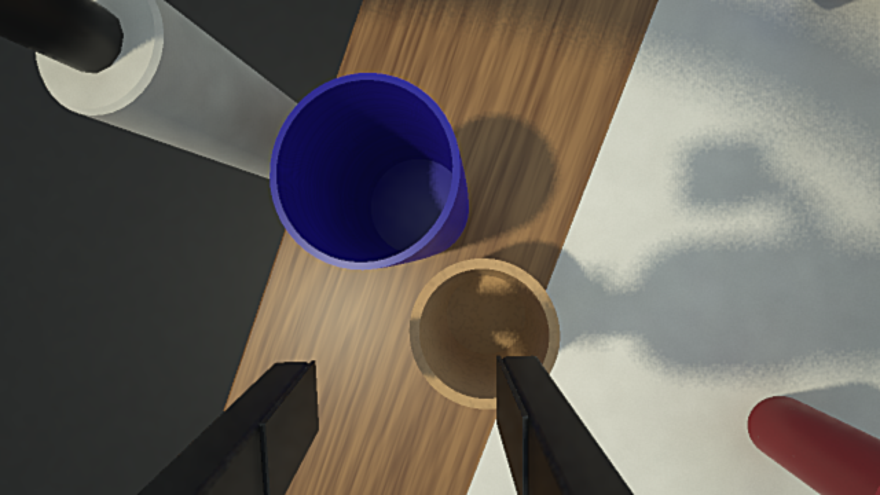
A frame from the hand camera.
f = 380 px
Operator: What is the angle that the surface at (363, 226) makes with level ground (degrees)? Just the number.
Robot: 87
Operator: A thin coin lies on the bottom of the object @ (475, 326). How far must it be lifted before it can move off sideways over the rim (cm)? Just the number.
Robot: 5.1
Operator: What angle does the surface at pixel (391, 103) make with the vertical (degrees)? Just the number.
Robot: 1
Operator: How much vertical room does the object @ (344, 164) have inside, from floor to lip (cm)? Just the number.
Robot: 9.1
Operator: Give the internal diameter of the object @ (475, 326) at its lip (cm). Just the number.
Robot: 5.4
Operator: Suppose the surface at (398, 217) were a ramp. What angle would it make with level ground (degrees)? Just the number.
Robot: 0
